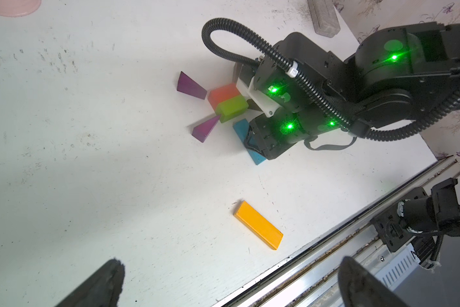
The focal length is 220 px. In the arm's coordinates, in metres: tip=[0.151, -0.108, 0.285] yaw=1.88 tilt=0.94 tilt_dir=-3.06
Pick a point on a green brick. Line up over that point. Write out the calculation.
Green brick: at (231, 107)
Where the gripper would land: (178, 259)
Error right in the picture ≈ 0.076 m
Error up in the picture ≈ 0.254 m
Picture right, in the arm's axes = (cos(yaw), sin(yaw)) = (cos(1.88), sin(1.88)) = (-0.304, 0.953)
Picture up, in the arm's axes = (-sin(yaw), cos(yaw)) = (-0.953, -0.304)
Move = error right × picture right + error up × picture up = 0.076 × (-0.304, 0.953) + 0.254 × (-0.953, -0.304) = (-0.265, -0.005) m
New position = tip + move = (0.151, -0.108) + (-0.265, -0.005) = (-0.114, -0.113) m
Distance to move = √((-0.265)² + (-0.005)²) = 0.265 m
Already lined up (within 0.02 m)? 0.265 ≥ 0.02, so no
